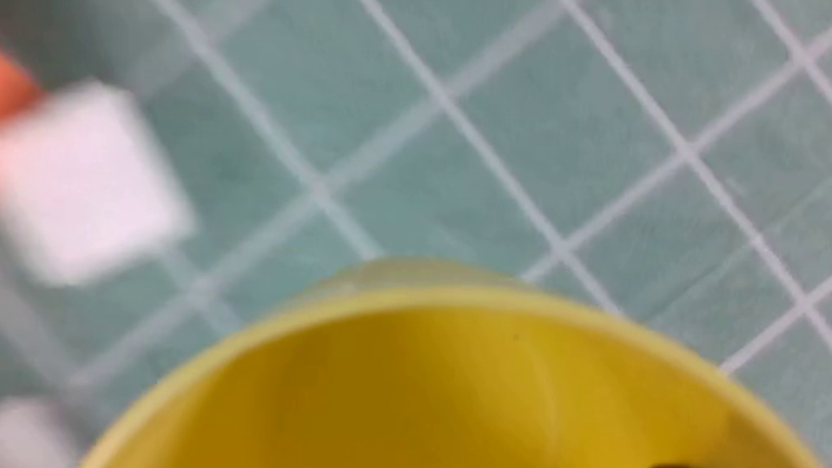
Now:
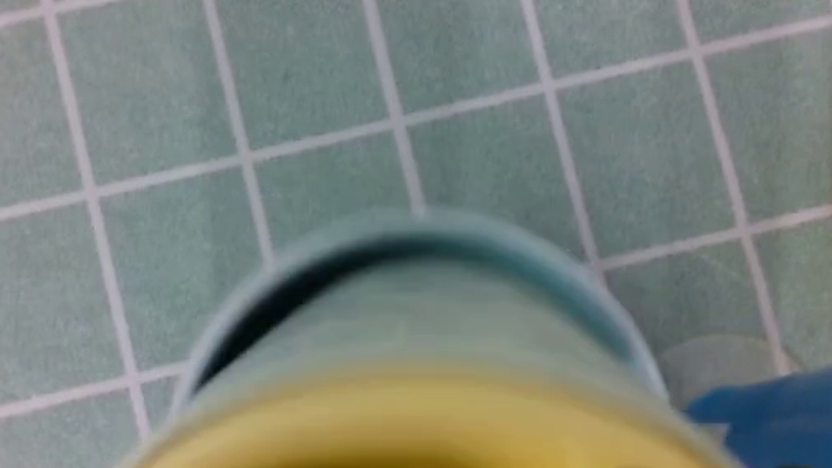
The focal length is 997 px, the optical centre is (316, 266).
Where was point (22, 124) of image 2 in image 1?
out of view
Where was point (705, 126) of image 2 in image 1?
out of view
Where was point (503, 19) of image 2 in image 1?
out of view
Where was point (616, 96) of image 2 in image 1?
out of view
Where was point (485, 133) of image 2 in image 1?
out of view
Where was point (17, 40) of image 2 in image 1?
out of view
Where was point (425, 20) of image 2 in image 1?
out of view
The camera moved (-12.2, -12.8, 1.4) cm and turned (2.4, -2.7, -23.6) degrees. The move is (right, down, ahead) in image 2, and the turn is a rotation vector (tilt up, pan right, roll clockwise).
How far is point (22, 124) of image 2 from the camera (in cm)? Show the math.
Same point in image 1: out of view, so can't triangulate
Estimated depth ~ 25.7 cm
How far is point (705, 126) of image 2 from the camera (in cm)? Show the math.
Same point in image 1: out of view, so can't triangulate
Estimated depth ~ 26.3 cm
